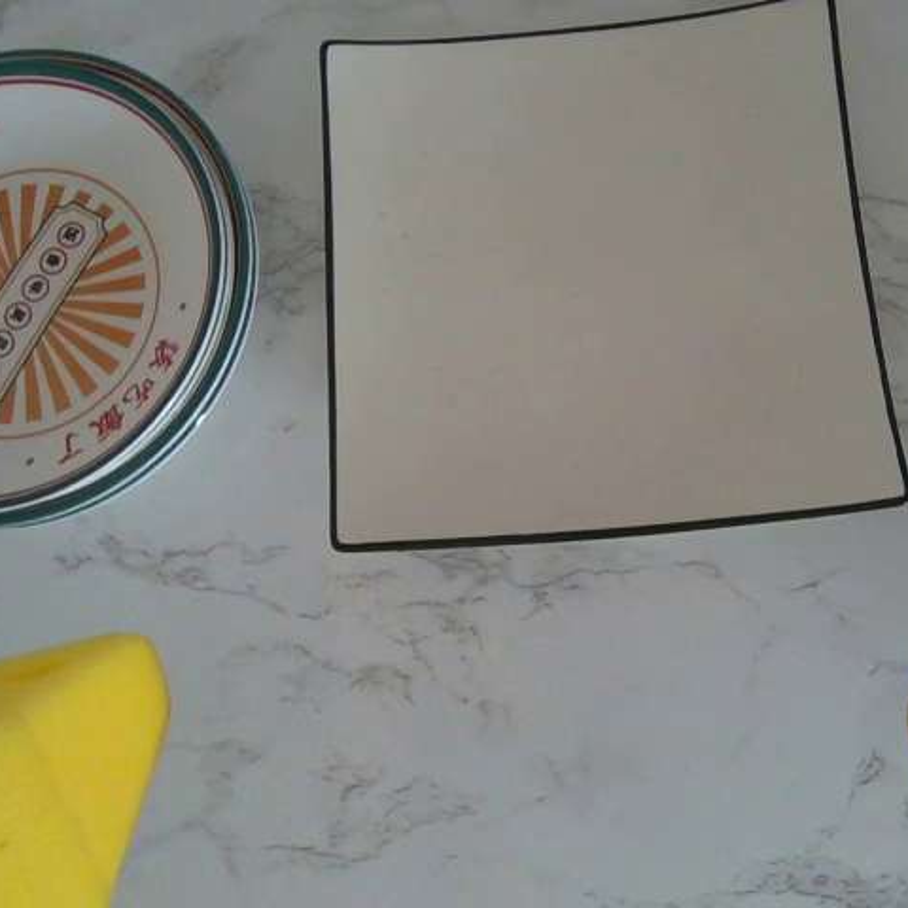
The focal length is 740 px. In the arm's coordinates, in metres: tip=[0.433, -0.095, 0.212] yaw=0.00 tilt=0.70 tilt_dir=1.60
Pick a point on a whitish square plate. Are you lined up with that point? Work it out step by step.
Whitish square plate: pixel (591, 284)
Where the gripper would land if it went straight down: (552, 617)
Error right in the picture: about 0.015 m
Error up in the picture: about 0.136 m
Picture right, in the arm's axes = (cos(yaw), sin(yaw)) = (cos(0.00), sin(0.00)) = (1.000, 0.000)
Picture up, in the arm's axes = (-sin(yaw), cos(yaw)) = (0.000, 1.000)
Move = error right * picture right + error up * picture up = 0.015 * (1.000, 0.000) + 0.136 * (0.000, 1.000) = (0.015, 0.136) m
Goal = tip + move = (0.433, -0.095) + (0.015, 0.136) = (0.448, 0.041) m
Distance to move = sqrt(0.015^2 + 0.136^2) = 0.137 m
Lined up (within 0.02 m)? 0.137 >= 0.02, so no
